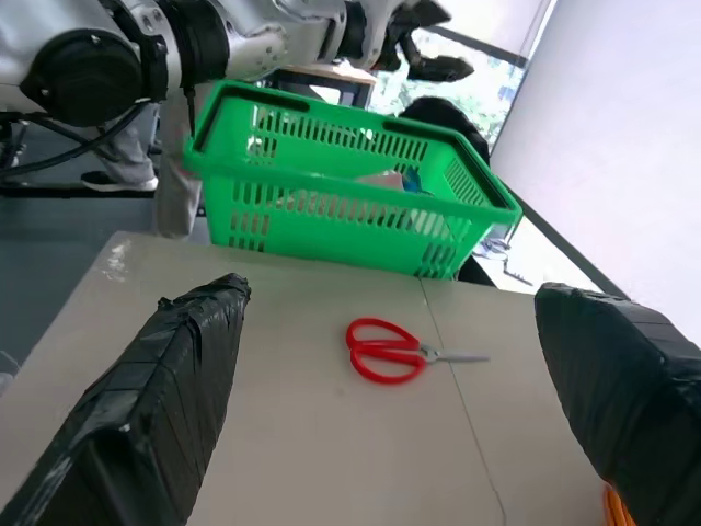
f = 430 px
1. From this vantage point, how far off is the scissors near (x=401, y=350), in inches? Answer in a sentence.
From the viewpoint of this photo, the scissors near (x=401, y=350) is 18.2 in away.
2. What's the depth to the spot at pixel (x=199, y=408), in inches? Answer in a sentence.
The spot at pixel (x=199, y=408) sits 2.8 in from the camera.
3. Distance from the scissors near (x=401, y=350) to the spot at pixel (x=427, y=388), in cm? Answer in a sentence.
The spot at pixel (x=427, y=388) and the scissors near (x=401, y=350) sit about 5.2 cm from each other.
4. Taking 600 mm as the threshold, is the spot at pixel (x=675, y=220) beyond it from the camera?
yes
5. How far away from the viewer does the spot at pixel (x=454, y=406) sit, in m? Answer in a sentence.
In camera coordinates, the spot at pixel (x=454, y=406) has a depth of 0.415 m.
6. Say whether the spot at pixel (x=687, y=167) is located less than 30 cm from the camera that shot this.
no
